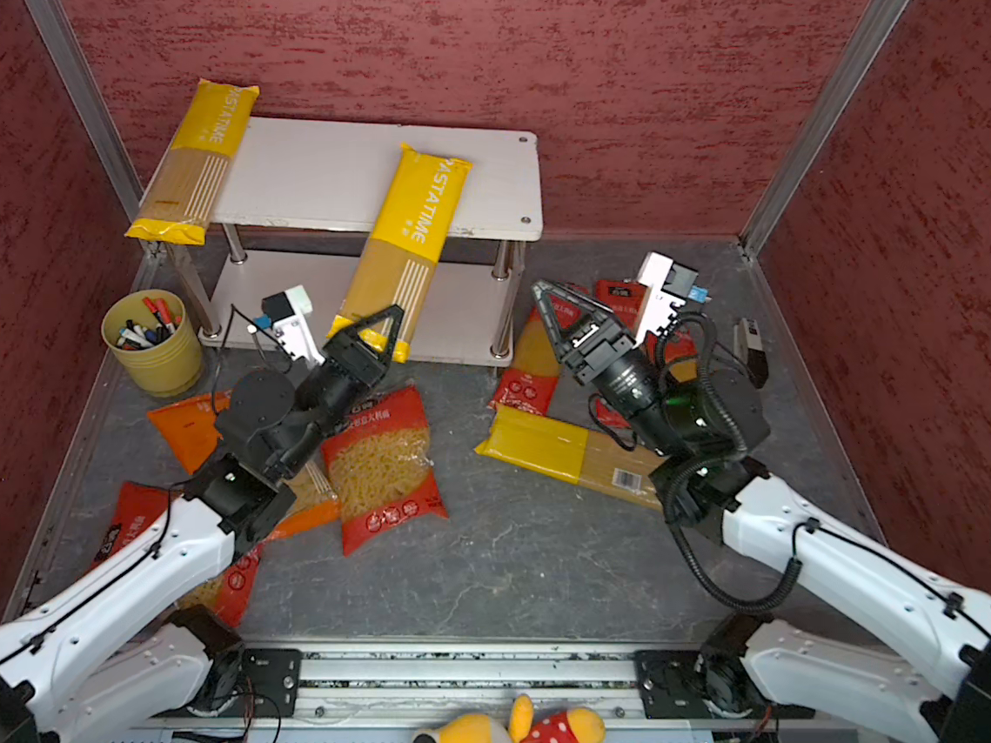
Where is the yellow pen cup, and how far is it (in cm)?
(150, 332), 98.0 cm
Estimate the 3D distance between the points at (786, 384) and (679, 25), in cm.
59.8
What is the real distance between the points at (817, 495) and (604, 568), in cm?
34.8
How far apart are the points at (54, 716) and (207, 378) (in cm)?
61.1
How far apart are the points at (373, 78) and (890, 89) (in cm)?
76.1
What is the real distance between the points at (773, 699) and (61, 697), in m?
0.639
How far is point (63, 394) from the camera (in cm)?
99.1
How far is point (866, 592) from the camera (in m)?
0.468
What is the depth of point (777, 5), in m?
0.914
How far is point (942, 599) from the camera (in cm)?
44.6
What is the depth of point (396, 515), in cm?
82.6
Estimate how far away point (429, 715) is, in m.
0.747
